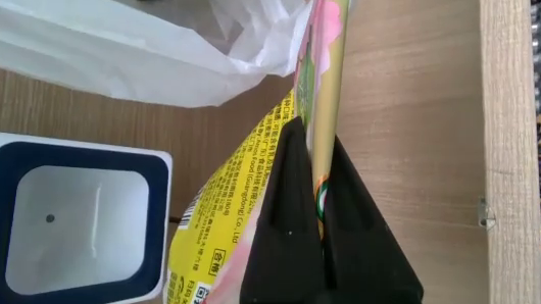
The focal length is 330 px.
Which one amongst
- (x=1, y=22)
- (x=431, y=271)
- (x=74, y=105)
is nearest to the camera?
(x=1, y=22)

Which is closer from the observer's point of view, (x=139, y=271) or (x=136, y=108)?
(x=139, y=271)

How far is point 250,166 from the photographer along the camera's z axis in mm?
117

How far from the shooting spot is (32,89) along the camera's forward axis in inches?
8.35

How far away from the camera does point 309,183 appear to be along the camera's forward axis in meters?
0.083

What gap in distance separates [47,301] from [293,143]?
159 millimetres

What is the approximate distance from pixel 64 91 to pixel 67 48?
76 mm

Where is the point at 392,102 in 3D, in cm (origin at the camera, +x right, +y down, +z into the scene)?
(13.3, -5.5, 35.8)

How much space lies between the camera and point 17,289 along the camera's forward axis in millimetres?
160

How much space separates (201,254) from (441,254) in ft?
0.918

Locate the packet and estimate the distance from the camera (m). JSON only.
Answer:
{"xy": [248, 186], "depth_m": 0.115}

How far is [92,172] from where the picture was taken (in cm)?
18.2

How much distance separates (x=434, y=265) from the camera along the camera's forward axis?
12.50 inches

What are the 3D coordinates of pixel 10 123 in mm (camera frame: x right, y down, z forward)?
(-158, -17, 202)

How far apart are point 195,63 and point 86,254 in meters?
0.120

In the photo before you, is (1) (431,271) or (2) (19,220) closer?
(2) (19,220)

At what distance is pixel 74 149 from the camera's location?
0.172 m

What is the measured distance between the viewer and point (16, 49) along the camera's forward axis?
0.529 ft
